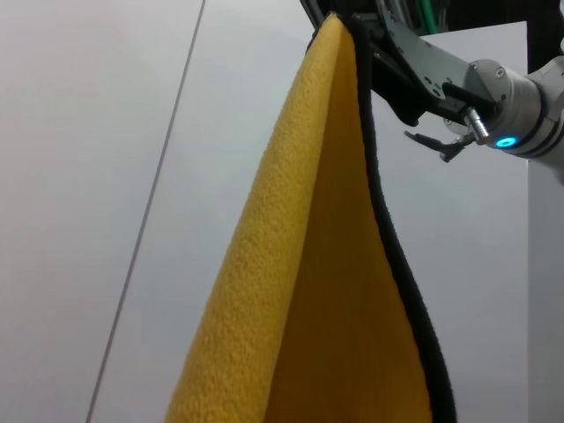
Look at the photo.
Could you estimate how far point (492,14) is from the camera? 305.7 centimetres or so.
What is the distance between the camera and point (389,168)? 96.9 centimetres from the camera.
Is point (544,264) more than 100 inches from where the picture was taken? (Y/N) N
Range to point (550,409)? 112.9 centimetres.
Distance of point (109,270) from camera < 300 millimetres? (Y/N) N
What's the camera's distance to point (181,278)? 68.8 centimetres.
